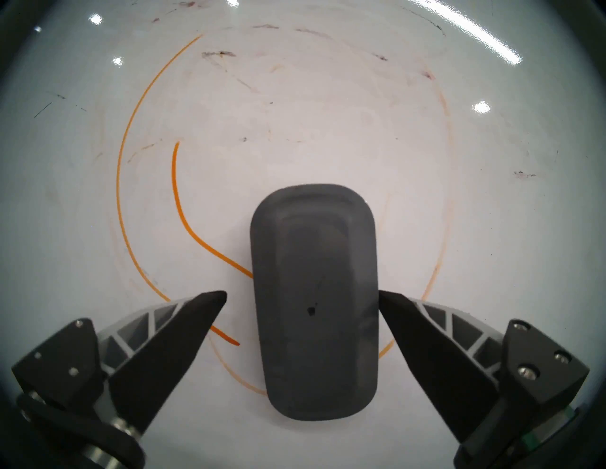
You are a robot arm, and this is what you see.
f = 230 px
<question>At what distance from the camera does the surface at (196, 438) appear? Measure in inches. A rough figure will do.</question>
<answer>6 inches</answer>
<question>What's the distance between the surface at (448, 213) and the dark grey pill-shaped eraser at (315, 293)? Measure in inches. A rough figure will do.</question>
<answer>4 inches</answer>
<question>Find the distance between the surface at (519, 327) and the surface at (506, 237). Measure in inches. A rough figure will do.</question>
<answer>4 inches</answer>
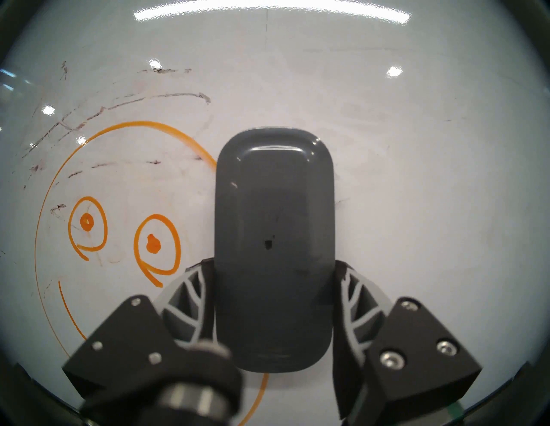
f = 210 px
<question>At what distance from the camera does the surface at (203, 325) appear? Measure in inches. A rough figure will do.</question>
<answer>3 inches</answer>
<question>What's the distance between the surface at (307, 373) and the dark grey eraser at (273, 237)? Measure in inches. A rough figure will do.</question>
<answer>4 inches</answer>
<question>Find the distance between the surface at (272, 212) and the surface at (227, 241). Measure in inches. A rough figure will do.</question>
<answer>1 inch</answer>
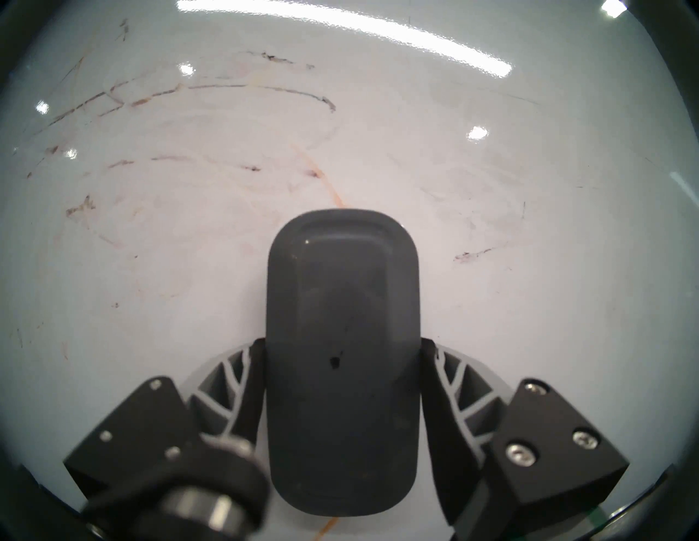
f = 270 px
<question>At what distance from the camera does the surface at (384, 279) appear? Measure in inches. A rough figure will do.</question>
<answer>4 inches</answer>
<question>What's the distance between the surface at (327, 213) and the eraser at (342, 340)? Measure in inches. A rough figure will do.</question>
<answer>2 inches</answer>
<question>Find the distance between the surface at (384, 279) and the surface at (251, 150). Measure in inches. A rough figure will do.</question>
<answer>4 inches</answer>
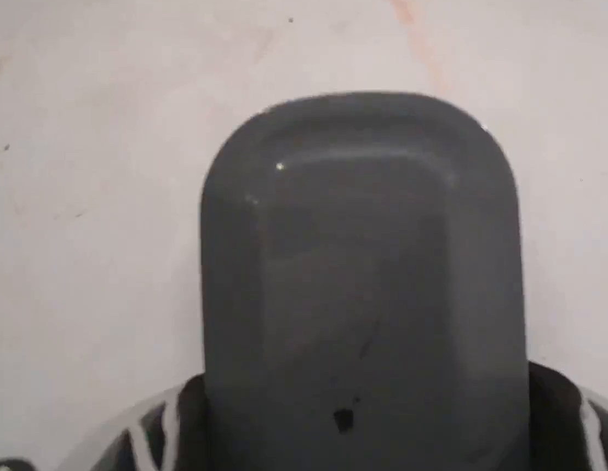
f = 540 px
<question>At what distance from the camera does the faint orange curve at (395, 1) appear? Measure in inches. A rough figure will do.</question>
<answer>5 inches</answer>
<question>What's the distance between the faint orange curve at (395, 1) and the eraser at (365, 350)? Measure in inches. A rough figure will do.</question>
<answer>3 inches</answer>
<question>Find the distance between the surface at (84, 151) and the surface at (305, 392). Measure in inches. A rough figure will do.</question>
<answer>3 inches</answer>
